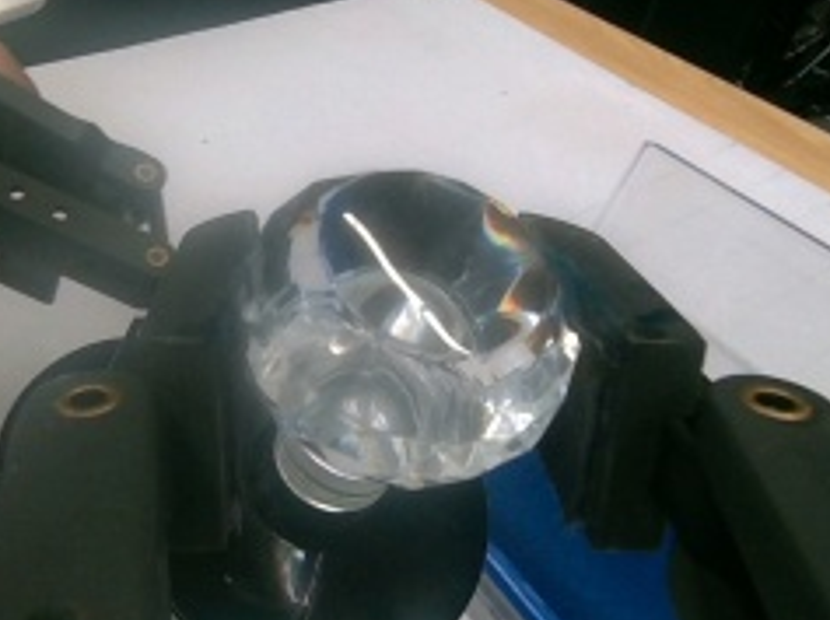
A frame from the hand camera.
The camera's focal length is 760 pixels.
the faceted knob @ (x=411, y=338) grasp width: 3 cm.
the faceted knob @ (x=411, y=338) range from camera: 8 cm.
